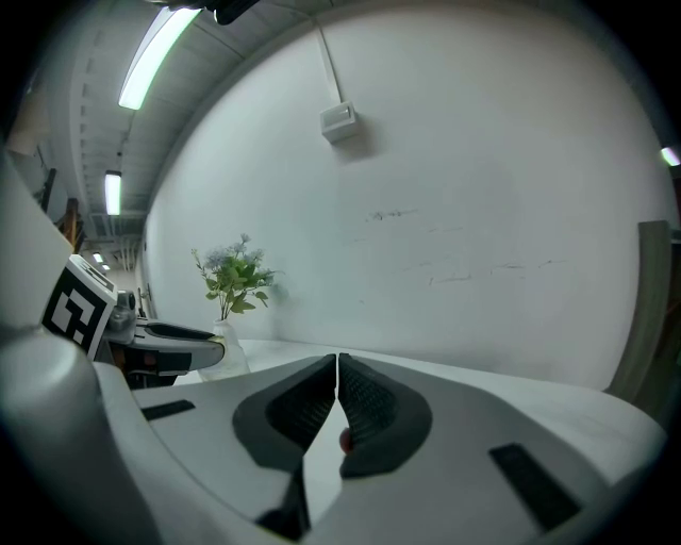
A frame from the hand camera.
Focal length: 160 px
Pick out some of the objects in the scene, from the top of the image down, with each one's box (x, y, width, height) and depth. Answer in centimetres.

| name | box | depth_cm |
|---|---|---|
| green leafy flower bouquet | [192, 233, 84, 87] | 31.6 |
| white vase | [198, 319, 52, 62] | 15.9 |

